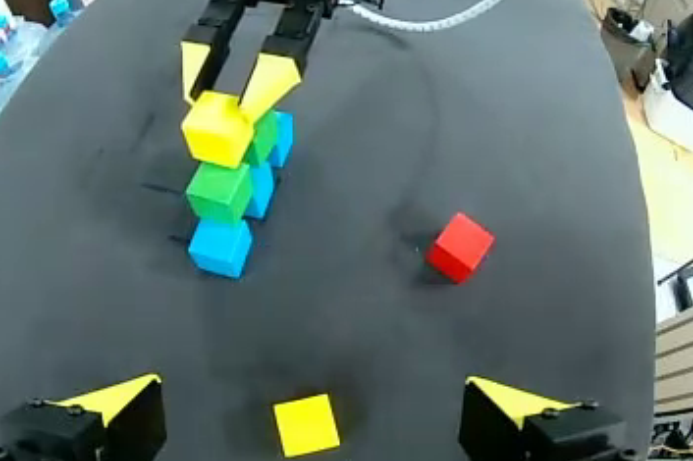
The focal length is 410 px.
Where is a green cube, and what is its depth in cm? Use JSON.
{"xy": [220, 193], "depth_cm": 23.6}
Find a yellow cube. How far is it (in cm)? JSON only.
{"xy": [303, 420], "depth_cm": 20.9}
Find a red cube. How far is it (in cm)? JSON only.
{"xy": [464, 242], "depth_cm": 25.5}
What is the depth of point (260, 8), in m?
0.41
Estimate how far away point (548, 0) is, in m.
0.44
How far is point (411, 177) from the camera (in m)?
0.31
